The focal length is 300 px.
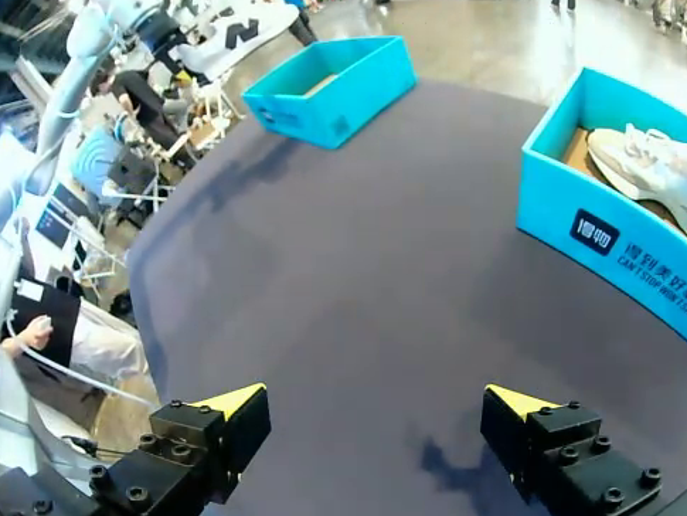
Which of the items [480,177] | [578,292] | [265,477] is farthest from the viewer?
[480,177]

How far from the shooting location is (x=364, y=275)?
42.8 cm

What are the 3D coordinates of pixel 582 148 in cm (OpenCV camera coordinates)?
(40.4, -20.5, 36.8)

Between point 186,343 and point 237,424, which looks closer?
point 237,424

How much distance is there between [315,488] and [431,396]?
0.644 feet

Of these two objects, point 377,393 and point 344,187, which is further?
point 344,187

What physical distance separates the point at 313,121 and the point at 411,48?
9.595ft

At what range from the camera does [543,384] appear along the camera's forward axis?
0.840ft

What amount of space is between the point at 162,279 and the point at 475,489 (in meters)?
0.790

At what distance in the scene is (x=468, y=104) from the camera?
54.2 cm

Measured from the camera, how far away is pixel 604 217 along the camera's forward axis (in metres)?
0.219

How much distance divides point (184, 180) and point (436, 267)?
93.8 centimetres

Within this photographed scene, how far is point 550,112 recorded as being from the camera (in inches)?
10.68

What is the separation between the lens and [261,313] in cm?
47.5

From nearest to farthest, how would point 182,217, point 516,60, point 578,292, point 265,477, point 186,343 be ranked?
point 578,292 < point 265,477 < point 186,343 < point 182,217 < point 516,60

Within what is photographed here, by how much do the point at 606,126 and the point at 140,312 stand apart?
1126mm

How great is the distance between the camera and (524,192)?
0.300 m

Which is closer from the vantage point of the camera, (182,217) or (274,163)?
(274,163)

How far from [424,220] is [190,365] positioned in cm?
49.2

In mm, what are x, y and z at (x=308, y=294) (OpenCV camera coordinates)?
(-55, 55, 455)

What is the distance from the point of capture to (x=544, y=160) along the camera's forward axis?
0.790 ft

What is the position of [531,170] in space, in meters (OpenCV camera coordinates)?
(0.199, -0.099, 0.266)

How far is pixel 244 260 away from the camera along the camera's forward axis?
22.06 inches
